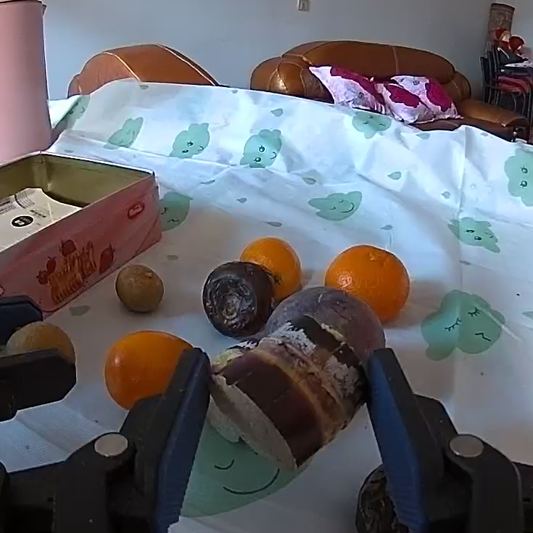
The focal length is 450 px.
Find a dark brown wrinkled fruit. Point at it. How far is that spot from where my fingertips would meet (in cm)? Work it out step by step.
Where the fingertips would meet: pixel (288, 368), depth ≈ 12.9 cm
Dark brown wrinkled fruit: pixel (236, 290), depth ≈ 21.9 cm
Ahead = object depth − fingertip depth = 21.9 − 12.9 = 9.0 cm
Right of the fingertips ≈ -2.5 cm
Down from the fingertips ≈ -1.4 cm
Total distance = √(ahead² + right² + down²) = √(9.0² + (-2.5)² + (-1.4)²) = 9.4 cm
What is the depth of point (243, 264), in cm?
22.4
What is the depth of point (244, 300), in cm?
21.6
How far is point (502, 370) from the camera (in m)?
0.201
